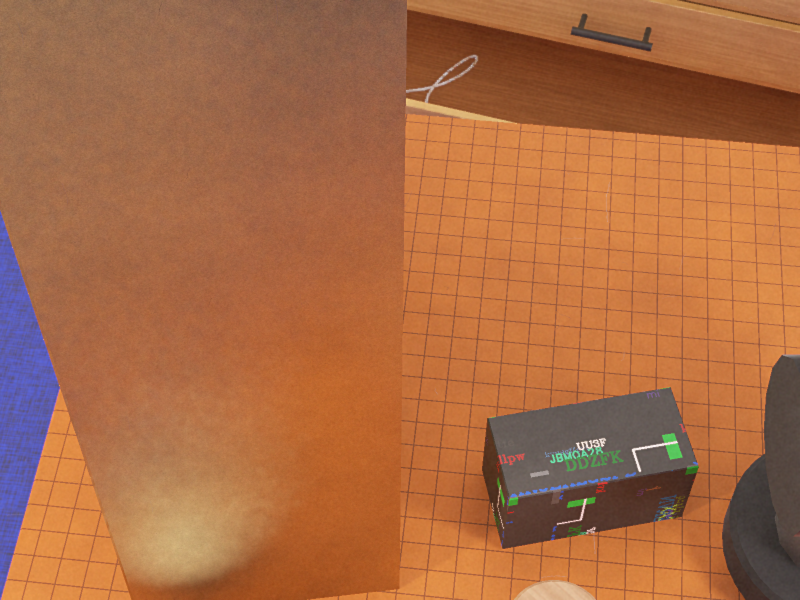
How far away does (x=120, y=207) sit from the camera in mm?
661

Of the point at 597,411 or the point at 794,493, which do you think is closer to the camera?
the point at 794,493

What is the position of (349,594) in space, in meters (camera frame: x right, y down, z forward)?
(-0.034, 0.198, 1.020)

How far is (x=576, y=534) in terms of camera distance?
1.04 m

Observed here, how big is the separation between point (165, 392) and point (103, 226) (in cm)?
14.2

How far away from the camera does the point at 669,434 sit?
3.309ft

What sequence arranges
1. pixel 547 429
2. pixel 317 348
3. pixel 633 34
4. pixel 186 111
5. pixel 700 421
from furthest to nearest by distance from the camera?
pixel 633 34 → pixel 700 421 → pixel 547 429 → pixel 317 348 → pixel 186 111

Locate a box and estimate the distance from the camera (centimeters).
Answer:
[587, 467], 99.4 centimeters

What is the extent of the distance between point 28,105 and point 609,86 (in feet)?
5.03

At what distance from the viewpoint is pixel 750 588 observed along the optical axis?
1.00 m

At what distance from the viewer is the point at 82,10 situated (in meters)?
0.56

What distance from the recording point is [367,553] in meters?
0.97

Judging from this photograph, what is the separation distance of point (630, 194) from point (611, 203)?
0.02 meters

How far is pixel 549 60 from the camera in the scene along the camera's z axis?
208.5cm

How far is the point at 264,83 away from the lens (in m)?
0.61

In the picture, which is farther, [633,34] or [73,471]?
[633,34]

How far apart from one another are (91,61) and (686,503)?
24.33 inches

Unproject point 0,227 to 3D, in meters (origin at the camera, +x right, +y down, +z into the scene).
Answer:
(-0.587, -0.107, 2.230)
